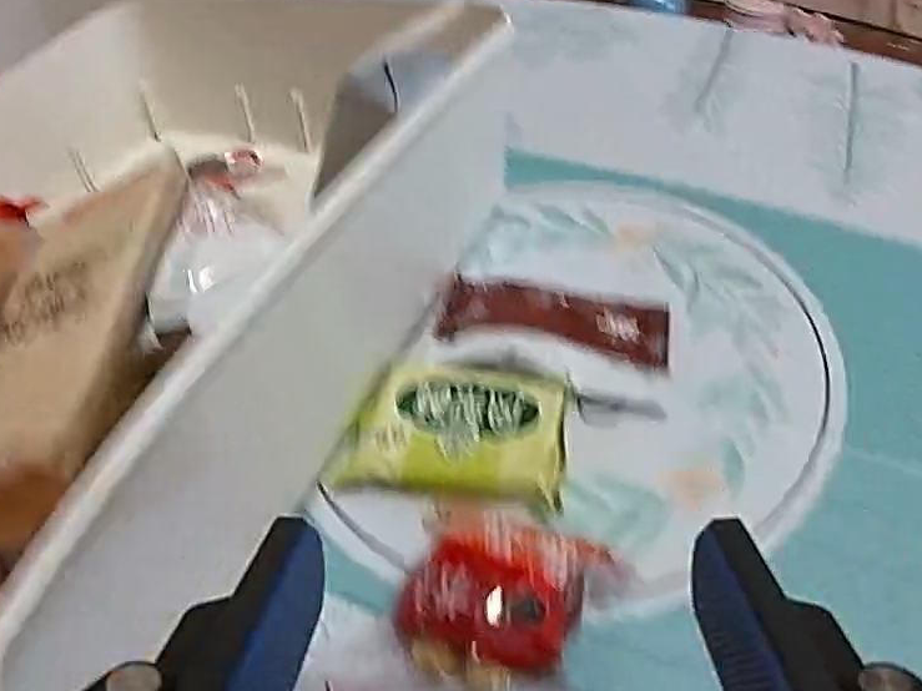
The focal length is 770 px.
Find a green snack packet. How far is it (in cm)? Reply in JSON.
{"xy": [458, 433], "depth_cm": 22.9}
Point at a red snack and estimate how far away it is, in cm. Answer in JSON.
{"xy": [631, 332], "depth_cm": 27.0}
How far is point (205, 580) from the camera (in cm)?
18.4
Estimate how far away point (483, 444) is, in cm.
22.7
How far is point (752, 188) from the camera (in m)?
0.335
